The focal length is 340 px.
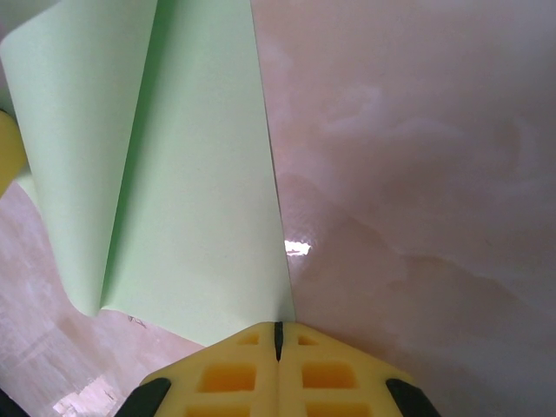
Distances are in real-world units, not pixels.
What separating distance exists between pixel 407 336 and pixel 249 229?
44 millimetres

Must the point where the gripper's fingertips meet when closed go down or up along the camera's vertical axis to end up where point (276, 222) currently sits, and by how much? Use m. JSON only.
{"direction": "up", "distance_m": 0.033}

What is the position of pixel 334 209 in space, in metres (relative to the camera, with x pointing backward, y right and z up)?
(-0.072, 0.012, 0.001)

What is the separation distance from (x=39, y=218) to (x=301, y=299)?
0.460ft

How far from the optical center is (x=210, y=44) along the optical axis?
7.5 cm

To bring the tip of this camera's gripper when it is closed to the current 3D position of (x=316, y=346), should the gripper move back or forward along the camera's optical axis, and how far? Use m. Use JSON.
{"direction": "back", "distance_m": 0.017}

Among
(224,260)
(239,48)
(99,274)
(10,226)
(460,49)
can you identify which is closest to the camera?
(460,49)

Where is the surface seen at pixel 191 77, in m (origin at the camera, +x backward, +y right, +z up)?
(-0.081, -0.021, 0.032)

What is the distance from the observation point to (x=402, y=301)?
0.070m

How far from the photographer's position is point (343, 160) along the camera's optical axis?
0.067m

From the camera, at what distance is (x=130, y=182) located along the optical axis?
0.106 metres

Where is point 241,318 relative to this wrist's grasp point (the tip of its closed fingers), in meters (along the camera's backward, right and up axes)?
(-0.008, -0.011, 0.004)

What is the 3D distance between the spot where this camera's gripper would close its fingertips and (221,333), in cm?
2.5

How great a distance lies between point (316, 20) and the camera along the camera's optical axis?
61 millimetres

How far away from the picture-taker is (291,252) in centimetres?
8.2

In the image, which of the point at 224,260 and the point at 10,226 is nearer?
the point at 224,260

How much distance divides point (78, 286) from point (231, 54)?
0.353 ft

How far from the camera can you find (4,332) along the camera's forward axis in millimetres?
276

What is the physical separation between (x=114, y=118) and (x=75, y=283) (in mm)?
73

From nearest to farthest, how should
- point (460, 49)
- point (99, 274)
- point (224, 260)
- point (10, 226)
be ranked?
point (460, 49)
point (224, 260)
point (99, 274)
point (10, 226)

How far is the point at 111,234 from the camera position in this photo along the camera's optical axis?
0.122 m

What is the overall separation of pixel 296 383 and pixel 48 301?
188mm

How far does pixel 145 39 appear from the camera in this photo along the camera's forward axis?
0.263 ft

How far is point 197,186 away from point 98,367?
149mm

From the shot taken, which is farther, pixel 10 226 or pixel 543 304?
pixel 10 226

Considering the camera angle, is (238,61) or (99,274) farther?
(99,274)

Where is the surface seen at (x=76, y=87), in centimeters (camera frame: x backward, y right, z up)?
(-8.3, -5.0, 3.1)
